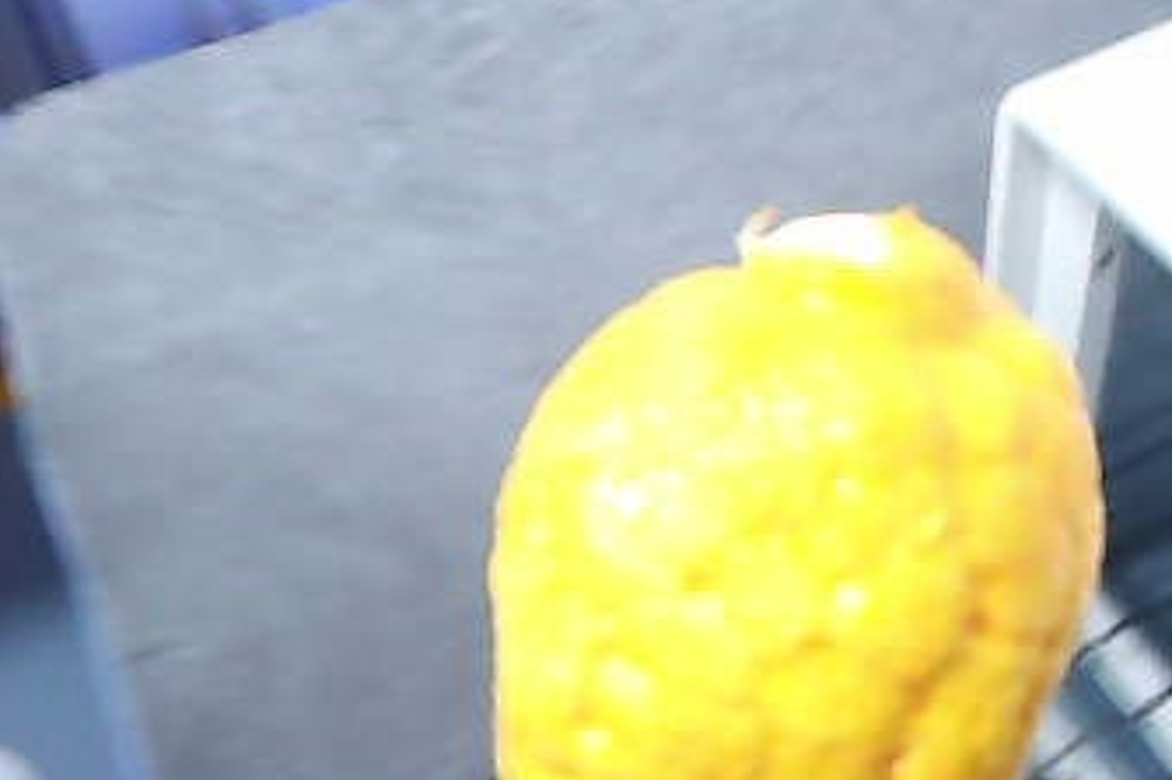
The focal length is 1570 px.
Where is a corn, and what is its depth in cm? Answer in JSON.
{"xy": [788, 757], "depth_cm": 9.1}
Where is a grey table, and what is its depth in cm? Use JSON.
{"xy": [376, 197], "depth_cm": 66.8}
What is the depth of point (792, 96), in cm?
69.9
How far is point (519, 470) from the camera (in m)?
0.099
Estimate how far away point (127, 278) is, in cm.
64.1
